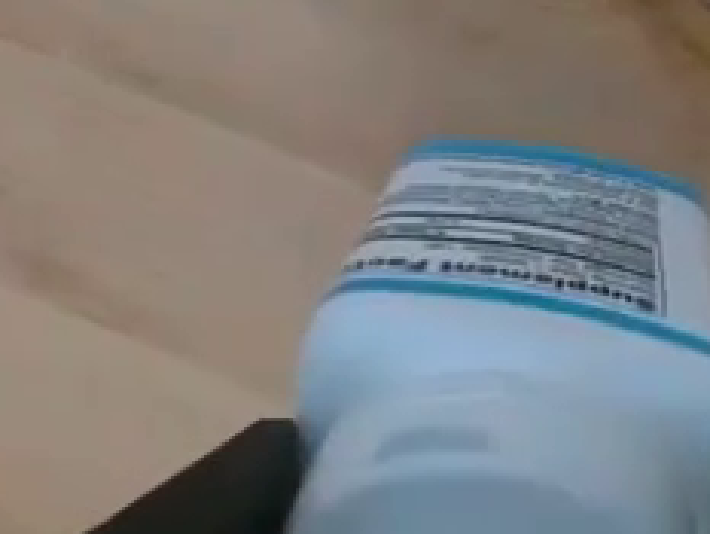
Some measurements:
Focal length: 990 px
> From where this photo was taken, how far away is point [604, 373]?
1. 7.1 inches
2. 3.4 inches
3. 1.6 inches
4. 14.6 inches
2.
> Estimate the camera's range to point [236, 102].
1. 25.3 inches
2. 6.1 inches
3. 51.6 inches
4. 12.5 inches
2.
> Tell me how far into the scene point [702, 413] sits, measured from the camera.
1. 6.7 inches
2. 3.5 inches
2.
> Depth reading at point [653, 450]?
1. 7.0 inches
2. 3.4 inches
2.
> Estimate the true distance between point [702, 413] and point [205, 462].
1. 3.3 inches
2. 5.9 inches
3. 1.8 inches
3.
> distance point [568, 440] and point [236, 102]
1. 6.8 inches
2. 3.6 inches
2.
